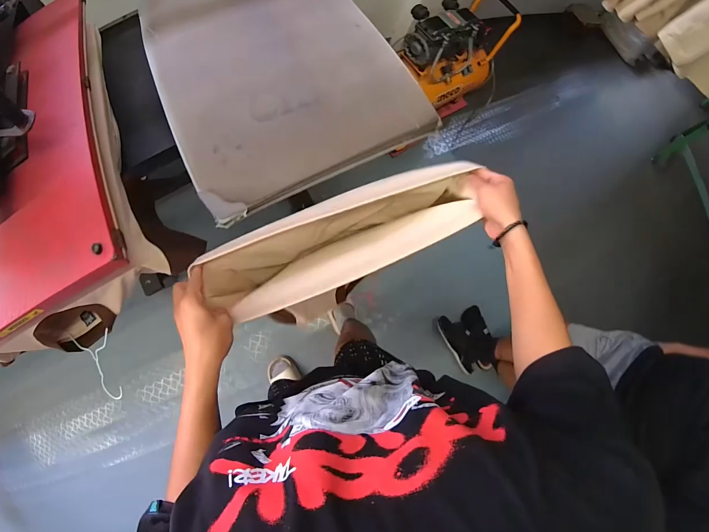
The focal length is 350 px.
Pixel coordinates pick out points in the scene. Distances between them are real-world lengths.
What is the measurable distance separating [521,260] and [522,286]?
3.4 centimetres

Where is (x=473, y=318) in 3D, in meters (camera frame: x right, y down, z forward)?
(0.519, 0.233, 1.464)

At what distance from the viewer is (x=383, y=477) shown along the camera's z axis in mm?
219

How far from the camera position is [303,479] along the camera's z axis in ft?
0.734

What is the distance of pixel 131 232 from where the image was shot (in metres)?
0.434

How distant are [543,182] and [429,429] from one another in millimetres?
1439

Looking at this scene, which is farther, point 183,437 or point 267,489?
point 183,437

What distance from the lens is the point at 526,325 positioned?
41.2 cm

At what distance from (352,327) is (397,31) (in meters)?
1.534

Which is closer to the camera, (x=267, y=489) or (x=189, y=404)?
(x=267, y=489)

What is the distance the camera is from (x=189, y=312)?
15.64 inches

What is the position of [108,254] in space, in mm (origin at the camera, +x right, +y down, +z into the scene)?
(-281, -7, 330)

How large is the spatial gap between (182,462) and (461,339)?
4.100ft

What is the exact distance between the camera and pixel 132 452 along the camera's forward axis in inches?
45.58

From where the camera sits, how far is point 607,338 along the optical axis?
849 millimetres

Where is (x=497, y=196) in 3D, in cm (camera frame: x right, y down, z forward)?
(19.8, -9.4, 45.1)

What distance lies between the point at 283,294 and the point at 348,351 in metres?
0.352

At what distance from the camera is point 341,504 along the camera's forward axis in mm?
197

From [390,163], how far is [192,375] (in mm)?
1312

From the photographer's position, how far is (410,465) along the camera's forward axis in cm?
22.2
